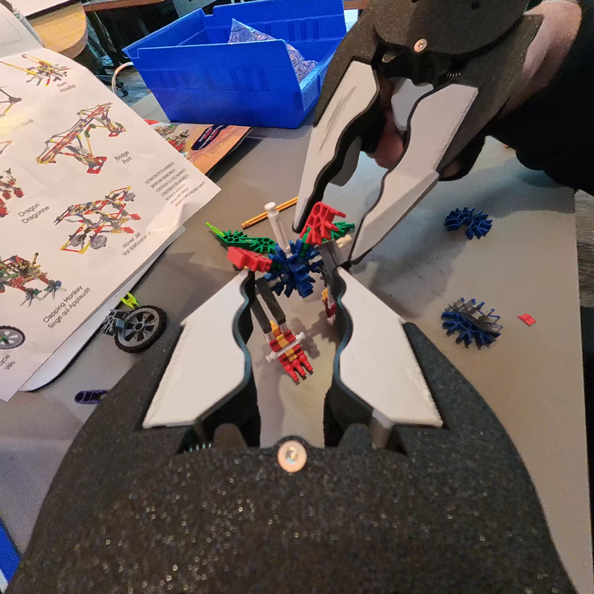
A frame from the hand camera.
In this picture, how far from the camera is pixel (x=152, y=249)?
Roughly 15.8 cm.
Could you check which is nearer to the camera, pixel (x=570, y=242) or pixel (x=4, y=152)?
Pixel (x=4, y=152).
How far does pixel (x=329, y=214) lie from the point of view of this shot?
Roughly 13.4 cm.
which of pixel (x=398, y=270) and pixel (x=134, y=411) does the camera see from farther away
Pixel (x=398, y=270).
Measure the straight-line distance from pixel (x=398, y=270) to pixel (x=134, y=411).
Roughly 21.6 cm.
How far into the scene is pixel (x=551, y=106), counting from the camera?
Roughly 18.8 cm.
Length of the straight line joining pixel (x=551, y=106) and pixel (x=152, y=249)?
Roughly 30.7 cm.
